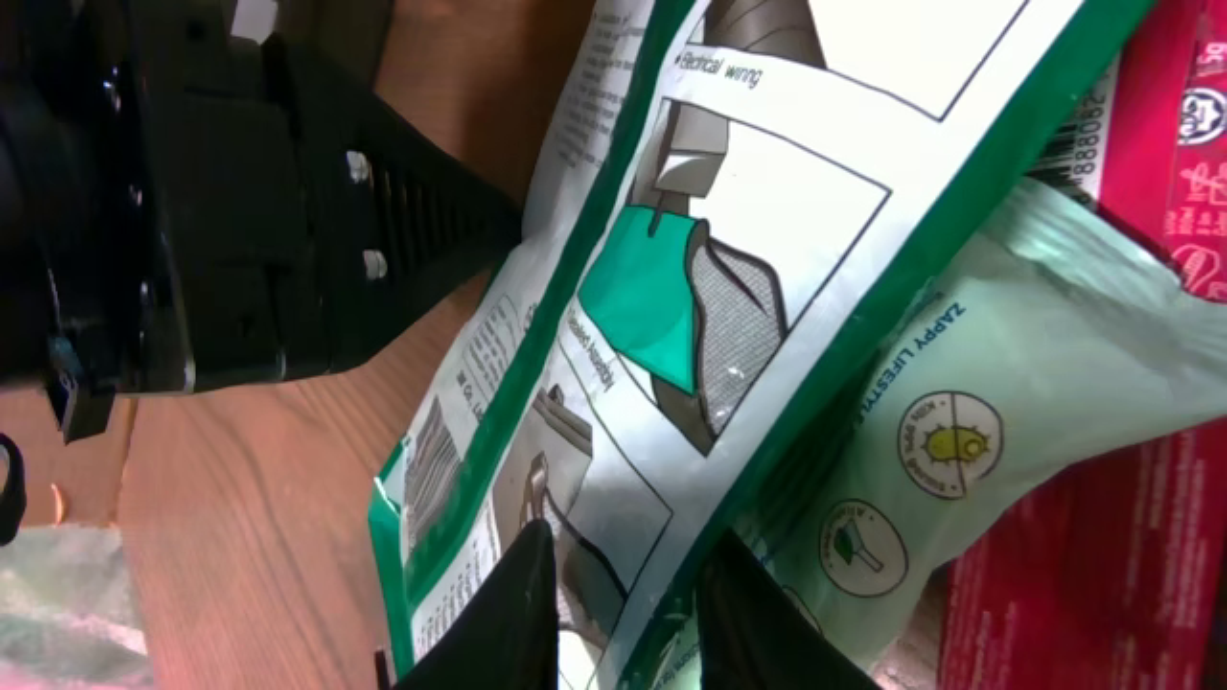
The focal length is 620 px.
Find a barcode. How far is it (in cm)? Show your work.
Location: (432, 468)
Endpoints: (408, 542), (446, 427)
Apparent size = sqrt((446 - 408)**2 + (542 - 427)**2) = 121 px
True size ~ 3.4 cm
Depth = focal length * true size / apparent size = 620 * 3.4 / 121 = 17.4 cm
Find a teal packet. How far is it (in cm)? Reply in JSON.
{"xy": [1055, 363], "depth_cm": 6.9}
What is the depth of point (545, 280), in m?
0.149
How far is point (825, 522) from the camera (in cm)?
8.4
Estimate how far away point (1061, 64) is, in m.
0.066
